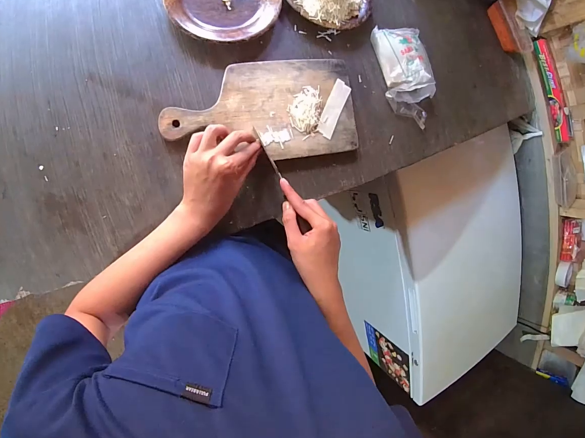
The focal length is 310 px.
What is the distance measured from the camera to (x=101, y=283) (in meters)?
0.354

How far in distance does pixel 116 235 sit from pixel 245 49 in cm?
37.3

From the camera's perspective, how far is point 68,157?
387 mm

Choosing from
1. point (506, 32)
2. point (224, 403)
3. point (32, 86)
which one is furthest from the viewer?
point (506, 32)

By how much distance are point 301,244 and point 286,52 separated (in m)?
0.318

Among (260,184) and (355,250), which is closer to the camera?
(260,184)

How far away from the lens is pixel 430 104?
586 mm

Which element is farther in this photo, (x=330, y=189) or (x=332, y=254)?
(x=330, y=189)

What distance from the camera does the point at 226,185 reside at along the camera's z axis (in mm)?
404

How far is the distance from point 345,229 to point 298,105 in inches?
24.27

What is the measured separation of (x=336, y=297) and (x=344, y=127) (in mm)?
276

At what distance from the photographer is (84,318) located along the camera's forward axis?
0.340 metres

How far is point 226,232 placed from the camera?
0.482 meters

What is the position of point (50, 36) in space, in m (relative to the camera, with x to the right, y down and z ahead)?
(-0.397, -0.304, 0.334)

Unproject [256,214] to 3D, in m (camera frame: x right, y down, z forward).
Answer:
(-0.058, -0.007, 0.502)

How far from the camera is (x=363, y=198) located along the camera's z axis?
85.4cm

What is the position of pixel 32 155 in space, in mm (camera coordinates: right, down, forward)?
(-415, -95, 364)

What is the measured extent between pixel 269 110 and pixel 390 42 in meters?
0.274

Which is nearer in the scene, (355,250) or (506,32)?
(506,32)

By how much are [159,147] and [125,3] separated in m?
0.269

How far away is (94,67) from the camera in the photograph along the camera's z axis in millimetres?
375

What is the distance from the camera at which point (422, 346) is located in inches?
30.74

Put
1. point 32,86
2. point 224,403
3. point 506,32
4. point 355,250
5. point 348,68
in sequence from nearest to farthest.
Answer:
point 224,403 → point 32,86 → point 348,68 → point 506,32 → point 355,250
